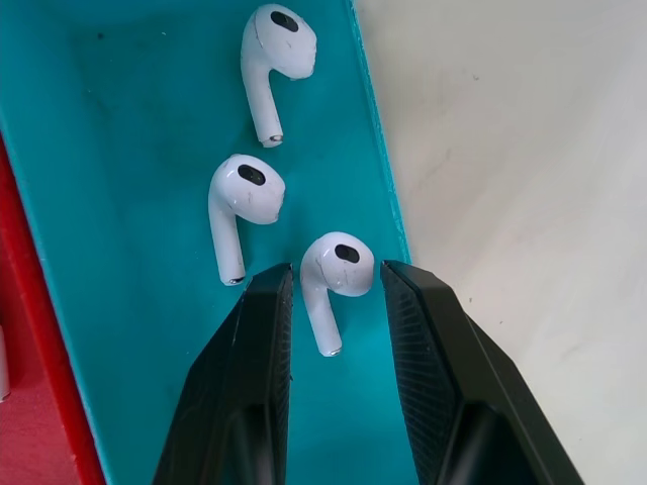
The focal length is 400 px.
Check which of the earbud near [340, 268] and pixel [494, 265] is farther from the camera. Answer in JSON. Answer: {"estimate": "pixel [494, 265]"}
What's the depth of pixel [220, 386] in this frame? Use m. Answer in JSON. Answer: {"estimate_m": 0.062}
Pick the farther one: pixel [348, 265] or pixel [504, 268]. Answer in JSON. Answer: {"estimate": "pixel [504, 268]"}
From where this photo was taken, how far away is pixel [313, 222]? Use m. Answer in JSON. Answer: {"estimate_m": 0.124}
